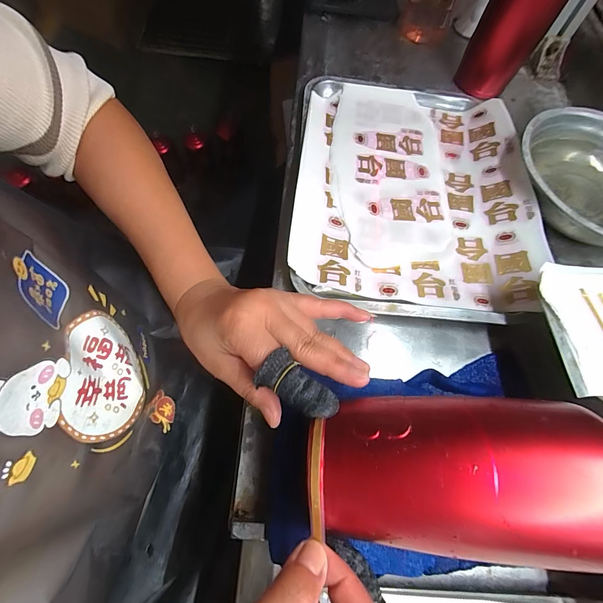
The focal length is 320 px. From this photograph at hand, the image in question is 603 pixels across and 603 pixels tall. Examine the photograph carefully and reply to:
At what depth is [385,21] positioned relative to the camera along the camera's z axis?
55.4 centimetres

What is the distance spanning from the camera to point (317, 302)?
0.839 ft

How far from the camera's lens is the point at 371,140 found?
416 mm

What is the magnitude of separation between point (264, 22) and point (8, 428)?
7.666 feet

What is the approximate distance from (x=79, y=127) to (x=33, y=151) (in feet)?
0.133

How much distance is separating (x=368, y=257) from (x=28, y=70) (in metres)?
0.312

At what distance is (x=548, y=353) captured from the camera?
1.002ft

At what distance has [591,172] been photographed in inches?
16.49

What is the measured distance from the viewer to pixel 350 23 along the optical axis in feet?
1.798

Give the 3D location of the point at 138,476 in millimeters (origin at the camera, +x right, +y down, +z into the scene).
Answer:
(-99, 106, 197)

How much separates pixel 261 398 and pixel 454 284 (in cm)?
24.0

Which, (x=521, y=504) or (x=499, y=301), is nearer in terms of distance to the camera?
(x=521, y=504)

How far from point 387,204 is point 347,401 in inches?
10.04

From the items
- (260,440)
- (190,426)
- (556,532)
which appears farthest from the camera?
(190,426)

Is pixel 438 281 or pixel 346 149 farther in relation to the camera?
pixel 346 149

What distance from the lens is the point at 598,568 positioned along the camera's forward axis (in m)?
0.157

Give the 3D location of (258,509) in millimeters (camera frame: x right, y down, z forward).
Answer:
(-31, 150, 233)

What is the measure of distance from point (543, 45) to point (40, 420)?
2.555 ft

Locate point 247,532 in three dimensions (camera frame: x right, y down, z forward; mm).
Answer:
(-35, 151, 211)

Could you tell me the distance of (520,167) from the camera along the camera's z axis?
0.383 meters

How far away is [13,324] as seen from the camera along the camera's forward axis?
0.511ft

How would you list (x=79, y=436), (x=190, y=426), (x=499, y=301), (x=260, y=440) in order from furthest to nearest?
(x=499, y=301), (x=190, y=426), (x=260, y=440), (x=79, y=436)

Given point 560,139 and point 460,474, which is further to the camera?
point 560,139
